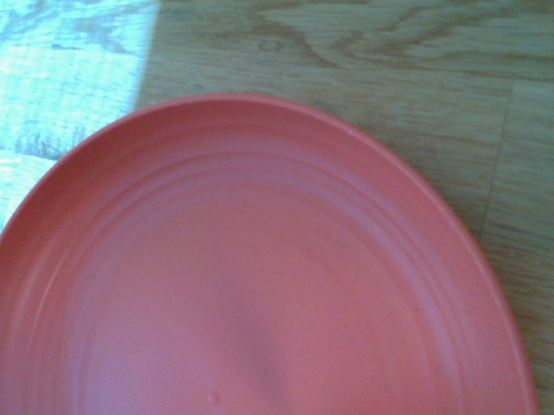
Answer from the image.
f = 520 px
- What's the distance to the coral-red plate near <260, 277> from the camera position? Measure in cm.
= 18.8
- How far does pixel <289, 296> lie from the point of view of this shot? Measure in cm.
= 18.3
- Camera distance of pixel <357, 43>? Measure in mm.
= 196
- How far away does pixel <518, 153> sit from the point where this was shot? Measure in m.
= 0.169
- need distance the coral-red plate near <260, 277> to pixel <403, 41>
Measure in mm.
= 99
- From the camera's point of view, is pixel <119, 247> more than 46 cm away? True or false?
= false
